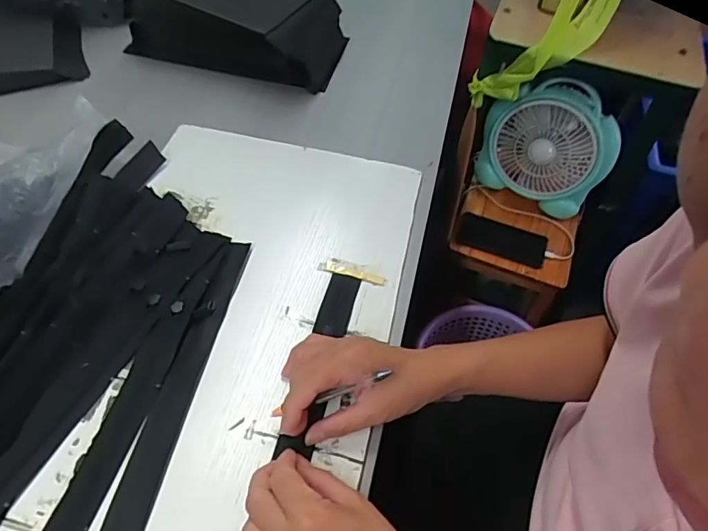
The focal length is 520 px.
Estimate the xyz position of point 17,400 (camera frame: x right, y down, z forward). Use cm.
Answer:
(-27.0, 10.8, 41.7)

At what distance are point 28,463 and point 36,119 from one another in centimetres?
51.3

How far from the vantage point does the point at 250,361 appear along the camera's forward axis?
18.60 inches

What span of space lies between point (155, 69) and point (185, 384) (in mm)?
522

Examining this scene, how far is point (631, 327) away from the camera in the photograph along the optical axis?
0.346 m

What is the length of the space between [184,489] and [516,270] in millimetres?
725

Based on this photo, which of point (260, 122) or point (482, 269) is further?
point (482, 269)

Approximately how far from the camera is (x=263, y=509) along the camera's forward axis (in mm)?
365

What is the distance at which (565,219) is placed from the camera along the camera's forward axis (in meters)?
1.028

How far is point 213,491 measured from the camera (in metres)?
0.406

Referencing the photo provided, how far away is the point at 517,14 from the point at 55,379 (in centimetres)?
89.3

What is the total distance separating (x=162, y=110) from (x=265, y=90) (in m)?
0.171

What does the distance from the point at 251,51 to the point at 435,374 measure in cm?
48.9

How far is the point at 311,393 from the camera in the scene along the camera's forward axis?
0.402 meters

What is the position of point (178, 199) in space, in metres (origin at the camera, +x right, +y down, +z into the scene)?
(-0.194, -0.073, 0.573)

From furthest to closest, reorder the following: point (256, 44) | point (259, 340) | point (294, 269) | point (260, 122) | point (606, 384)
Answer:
1. point (260, 122)
2. point (256, 44)
3. point (294, 269)
4. point (259, 340)
5. point (606, 384)

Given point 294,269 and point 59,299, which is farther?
point 294,269

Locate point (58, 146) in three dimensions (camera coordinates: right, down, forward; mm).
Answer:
(-276, -111, 486)

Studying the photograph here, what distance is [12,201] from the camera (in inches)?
16.96

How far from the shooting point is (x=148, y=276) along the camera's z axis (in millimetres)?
503

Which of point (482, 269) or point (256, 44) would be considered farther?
point (482, 269)

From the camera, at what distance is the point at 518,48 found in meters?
0.846

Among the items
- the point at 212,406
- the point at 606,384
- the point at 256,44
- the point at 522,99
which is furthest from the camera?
the point at 522,99
